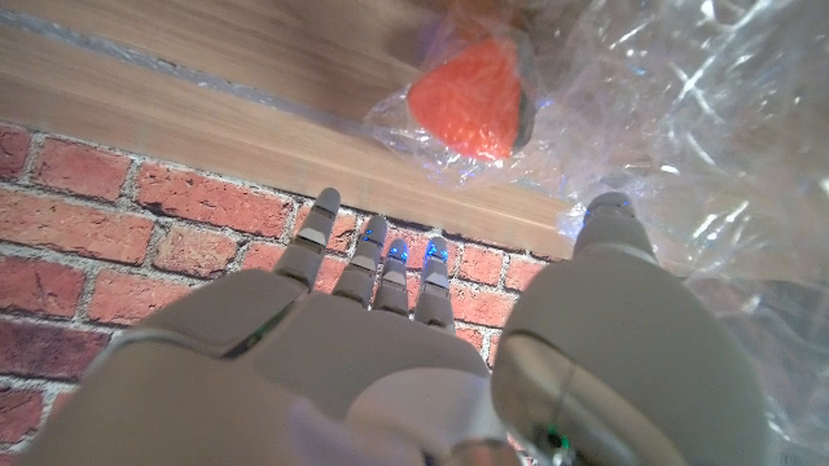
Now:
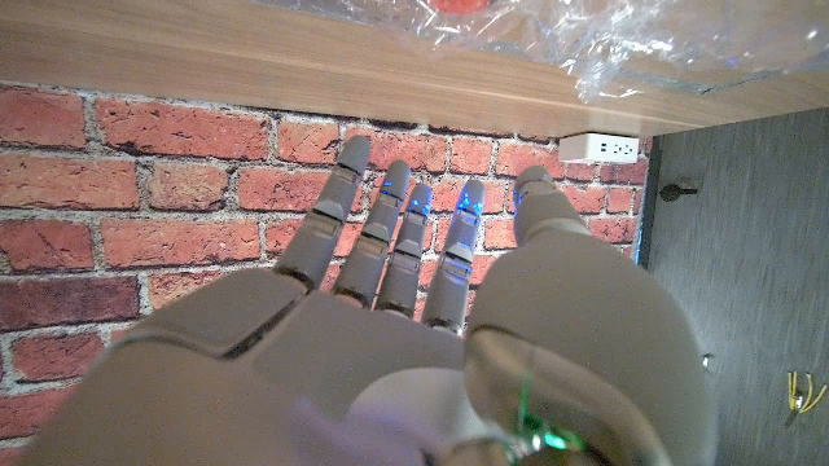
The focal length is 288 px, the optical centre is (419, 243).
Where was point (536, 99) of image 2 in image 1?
[550, 226]
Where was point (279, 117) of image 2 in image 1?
[302, 201]
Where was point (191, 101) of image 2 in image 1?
[225, 176]
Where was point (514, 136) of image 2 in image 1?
[526, 253]
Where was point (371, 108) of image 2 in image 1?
[389, 207]
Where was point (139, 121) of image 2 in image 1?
[173, 185]
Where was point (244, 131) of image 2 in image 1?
[265, 209]
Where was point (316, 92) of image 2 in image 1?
[340, 188]
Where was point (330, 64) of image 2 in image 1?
[356, 169]
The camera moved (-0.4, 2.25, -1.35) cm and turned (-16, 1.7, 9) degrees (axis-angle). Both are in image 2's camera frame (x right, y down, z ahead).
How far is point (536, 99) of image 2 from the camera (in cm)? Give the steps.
In image 1: (550, 226)
Lens distortion: small, but non-square pixels can throw off triangulation
Depth by eye ≈ 36.1 cm
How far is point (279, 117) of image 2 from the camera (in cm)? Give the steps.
In image 1: (302, 201)
Lens distortion: small, but non-square pixels can throw off triangulation
Depth by eye ≈ 41.6 cm
